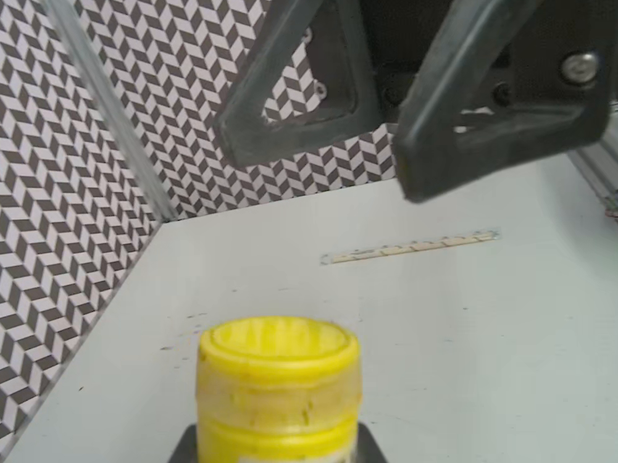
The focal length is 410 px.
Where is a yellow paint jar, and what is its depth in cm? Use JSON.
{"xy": [279, 366], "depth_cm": 7.3}
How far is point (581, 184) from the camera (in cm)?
50.9
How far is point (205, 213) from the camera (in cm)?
79.8
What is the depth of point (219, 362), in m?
0.075
